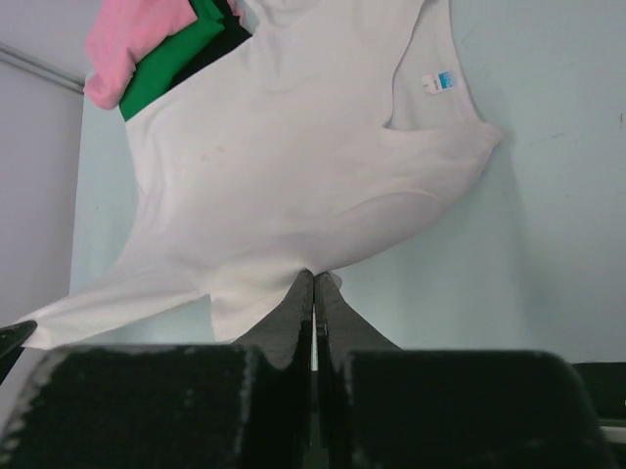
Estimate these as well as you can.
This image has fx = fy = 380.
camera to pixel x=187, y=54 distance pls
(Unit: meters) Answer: 0.530 m
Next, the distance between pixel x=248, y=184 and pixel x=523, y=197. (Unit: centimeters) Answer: 33.1 cm
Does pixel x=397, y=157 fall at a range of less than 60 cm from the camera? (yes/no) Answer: Yes
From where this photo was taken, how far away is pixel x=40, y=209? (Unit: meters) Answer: 0.841 m
